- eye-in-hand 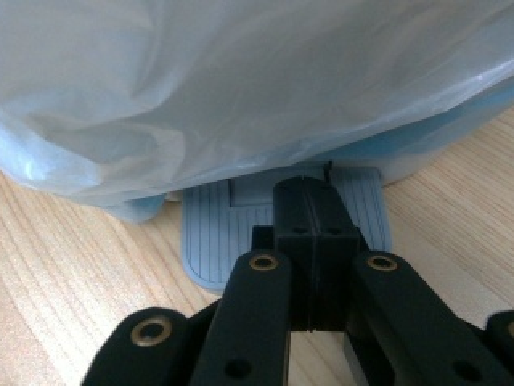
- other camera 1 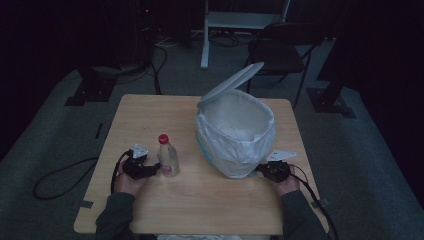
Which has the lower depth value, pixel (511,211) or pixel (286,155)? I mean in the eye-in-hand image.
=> Pixel (286,155).
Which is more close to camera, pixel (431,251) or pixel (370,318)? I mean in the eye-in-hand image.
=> Pixel (370,318).
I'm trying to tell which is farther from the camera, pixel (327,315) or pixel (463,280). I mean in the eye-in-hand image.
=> Pixel (463,280).
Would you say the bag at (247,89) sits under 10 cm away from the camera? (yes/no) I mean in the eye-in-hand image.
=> Yes.
